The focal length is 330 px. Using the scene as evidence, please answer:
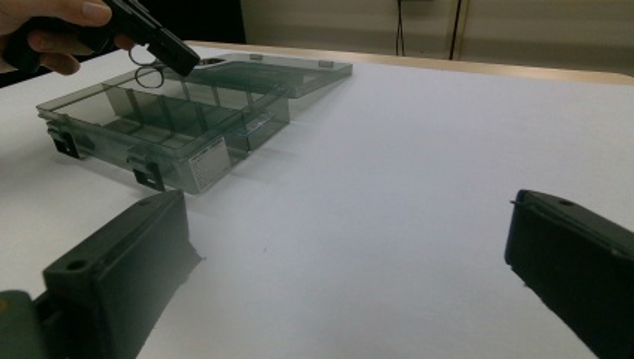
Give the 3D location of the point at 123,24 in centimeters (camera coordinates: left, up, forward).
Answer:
(16.0, 12.8, 26.7)

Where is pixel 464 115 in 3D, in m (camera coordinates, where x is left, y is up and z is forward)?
(-0.136, 0.058, 0.297)

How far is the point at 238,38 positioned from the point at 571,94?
4.250ft

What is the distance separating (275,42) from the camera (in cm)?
169.0

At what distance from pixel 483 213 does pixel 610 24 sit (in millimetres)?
1414

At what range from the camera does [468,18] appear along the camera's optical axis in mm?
1300

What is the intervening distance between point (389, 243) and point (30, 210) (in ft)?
0.86

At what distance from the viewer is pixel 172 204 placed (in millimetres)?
81

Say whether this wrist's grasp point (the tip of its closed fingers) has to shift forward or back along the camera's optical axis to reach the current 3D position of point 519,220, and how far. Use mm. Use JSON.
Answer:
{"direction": "back", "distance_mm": 28}

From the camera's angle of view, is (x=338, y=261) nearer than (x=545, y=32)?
Yes

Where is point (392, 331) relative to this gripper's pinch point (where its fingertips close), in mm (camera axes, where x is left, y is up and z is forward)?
(-26, -62, 34)

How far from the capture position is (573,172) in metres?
0.22

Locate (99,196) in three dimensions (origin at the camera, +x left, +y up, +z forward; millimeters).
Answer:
(167, -14, 248)

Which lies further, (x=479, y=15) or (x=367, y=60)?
(x=479, y=15)

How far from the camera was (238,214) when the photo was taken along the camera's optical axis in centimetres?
21.9

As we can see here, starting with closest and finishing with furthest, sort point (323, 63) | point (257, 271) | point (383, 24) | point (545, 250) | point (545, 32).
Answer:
point (545, 250) → point (257, 271) → point (323, 63) → point (545, 32) → point (383, 24)

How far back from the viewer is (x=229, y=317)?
15.9 centimetres

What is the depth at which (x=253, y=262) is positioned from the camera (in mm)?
185

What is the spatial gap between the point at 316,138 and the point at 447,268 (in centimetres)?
16.1

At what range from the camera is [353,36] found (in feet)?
4.97

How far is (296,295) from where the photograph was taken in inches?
6.53

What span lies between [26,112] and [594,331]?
1.806ft

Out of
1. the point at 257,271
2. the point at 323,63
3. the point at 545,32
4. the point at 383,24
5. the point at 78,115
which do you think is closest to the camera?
the point at 257,271

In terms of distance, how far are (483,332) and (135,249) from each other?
14.5 centimetres

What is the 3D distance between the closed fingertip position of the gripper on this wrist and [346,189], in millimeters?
119

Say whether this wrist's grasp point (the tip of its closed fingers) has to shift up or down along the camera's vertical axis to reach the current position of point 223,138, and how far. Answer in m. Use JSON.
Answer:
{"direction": "up", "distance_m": 0.037}

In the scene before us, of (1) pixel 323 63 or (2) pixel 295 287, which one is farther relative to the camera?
(1) pixel 323 63
